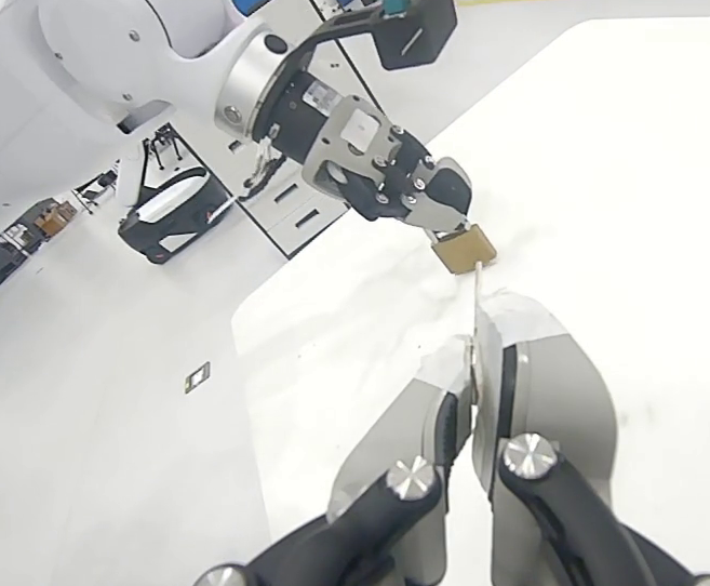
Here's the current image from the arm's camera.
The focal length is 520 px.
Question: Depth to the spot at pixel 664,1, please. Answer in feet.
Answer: About 7.6 ft.

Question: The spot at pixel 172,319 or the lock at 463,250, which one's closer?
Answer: The lock at 463,250.

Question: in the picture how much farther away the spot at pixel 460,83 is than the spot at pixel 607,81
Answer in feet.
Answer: About 8.6 ft.

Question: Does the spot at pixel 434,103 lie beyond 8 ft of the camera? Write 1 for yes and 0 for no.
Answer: 1

